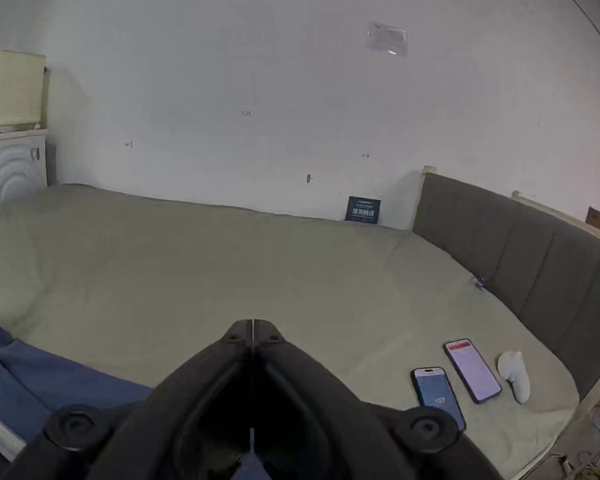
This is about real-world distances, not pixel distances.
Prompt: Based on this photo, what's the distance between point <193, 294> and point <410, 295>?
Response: Approximately 0.546 metres.

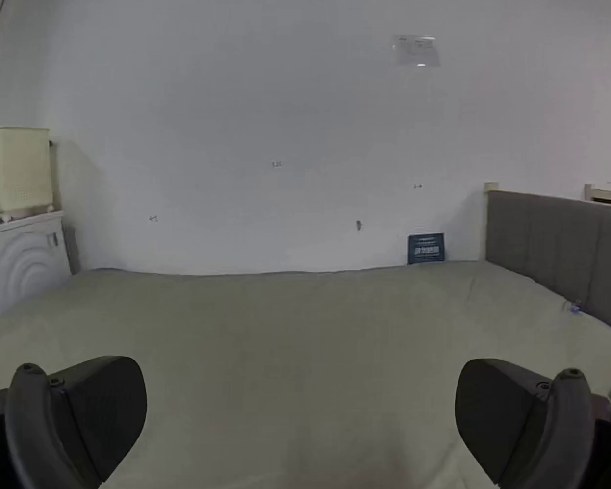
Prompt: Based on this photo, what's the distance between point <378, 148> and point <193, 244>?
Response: Approximately 0.945 metres.

